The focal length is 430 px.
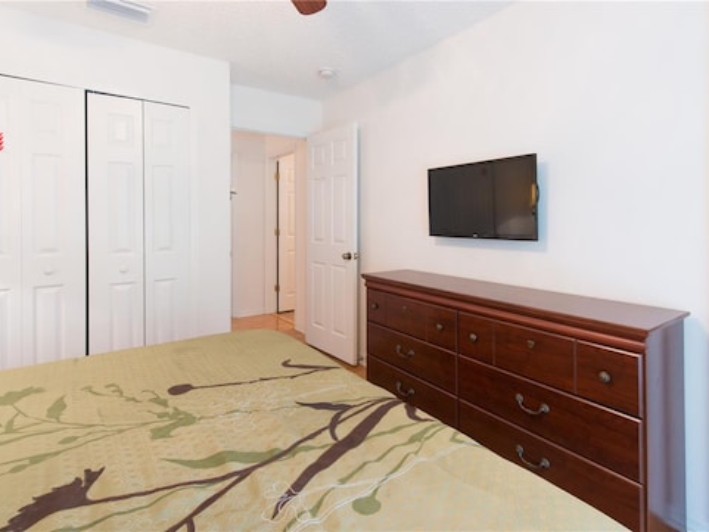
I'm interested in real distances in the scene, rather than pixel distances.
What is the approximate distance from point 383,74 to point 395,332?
2.15 metres

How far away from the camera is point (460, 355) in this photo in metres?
2.17

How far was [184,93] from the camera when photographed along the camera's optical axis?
3.25 meters

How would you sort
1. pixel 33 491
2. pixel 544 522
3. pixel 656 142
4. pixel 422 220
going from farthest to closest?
pixel 422 220 → pixel 656 142 → pixel 33 491 → pixel 544 522

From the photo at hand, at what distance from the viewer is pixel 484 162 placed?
2586mm

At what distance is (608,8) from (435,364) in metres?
1.96

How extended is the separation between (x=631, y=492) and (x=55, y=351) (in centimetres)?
323

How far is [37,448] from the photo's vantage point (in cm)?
108

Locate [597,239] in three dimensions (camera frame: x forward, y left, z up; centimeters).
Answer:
(211, -122, 13)

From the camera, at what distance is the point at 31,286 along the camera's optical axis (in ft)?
9.13

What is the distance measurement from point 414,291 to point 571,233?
2.90 ft

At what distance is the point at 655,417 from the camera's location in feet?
5.02

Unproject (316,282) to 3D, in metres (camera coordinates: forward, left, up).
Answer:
(4.28, 0.37, -0.16)

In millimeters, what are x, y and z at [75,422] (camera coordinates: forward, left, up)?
(1224, 774, -436)

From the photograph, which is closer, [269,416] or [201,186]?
[269,416]

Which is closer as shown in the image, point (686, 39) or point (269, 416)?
point (269, 416)

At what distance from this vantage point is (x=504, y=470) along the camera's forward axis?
0.93m

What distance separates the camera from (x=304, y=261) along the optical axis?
4.89 meters

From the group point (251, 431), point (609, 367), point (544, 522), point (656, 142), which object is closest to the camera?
point (544, 522)

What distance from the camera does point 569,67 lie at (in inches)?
86.8

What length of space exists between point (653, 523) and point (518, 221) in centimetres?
148

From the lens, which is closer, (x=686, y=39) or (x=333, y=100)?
(x=686, y=39)

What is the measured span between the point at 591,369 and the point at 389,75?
2.72 metres
